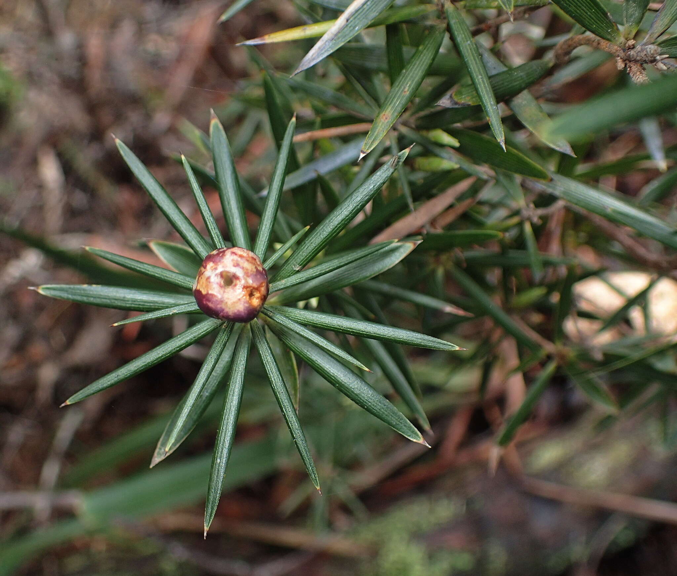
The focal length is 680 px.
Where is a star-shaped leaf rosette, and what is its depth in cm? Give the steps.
Location: (258, 306)
Edge pixels: (89, 248), (457, 347)
Apparent size = sqrt((457 - 89)^2 + (347 - 248)^2) = 381 px
Actual size ≈ 4.2 cm
Depth = focal length * actual size / apparent size = 680 * 4.2 / 381 = 7.5 cm
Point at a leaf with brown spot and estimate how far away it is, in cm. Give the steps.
Location: (403, 89)
Edge pixels: (361, 156), (441, 27)
Apparent size = sqrt((441 - 361)^2 + (156 - 27)^2) = 152 px
Actual size ≈ 1.7 cm
Depth = focal length * actual size / apparent size = 680 * 1.7 / 152 = 7.6 cm
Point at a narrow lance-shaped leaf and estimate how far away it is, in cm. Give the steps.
Location: (227, 426)
Edge pixels: (204, 535), (247, 326)
Apparent size = sqrt((247 - 204)^2 + (535 - 326)^2) = 213 px
Actual size ≈ 2.3 cm
Depth = focal length * actual size / apparent size = 680 * 2.3 / 213 = 7.3 cm
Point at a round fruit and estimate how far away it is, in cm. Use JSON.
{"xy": [231, 285], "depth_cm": 6.8}
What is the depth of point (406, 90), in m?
0.08
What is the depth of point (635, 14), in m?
0.07
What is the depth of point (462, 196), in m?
0.10
